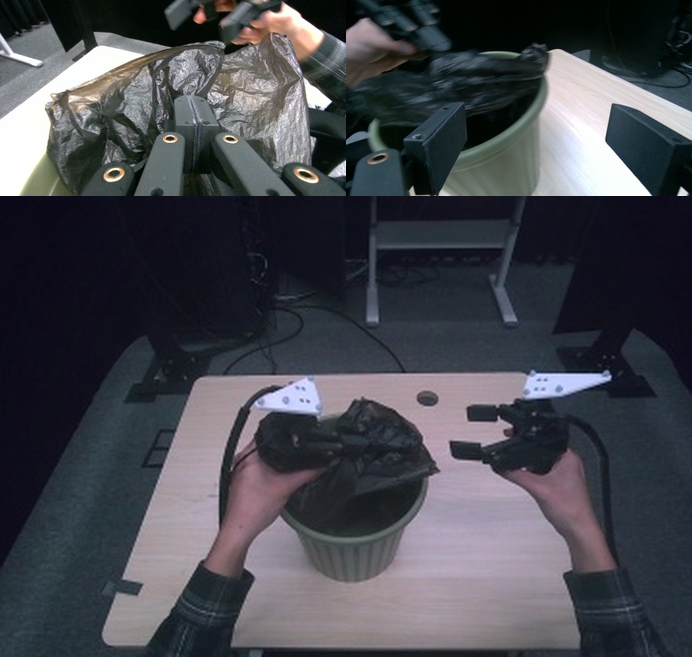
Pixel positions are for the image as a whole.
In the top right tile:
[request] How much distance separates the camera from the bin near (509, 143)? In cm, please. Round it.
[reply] 17 cm
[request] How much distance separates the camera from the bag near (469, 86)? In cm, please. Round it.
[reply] 17 cm
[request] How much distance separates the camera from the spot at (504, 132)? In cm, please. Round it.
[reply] 17 cm
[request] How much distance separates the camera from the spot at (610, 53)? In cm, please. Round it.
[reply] 159 cm
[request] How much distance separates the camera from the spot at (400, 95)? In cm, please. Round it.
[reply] 16 cm
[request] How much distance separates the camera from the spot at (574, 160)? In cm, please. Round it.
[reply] 34 cm
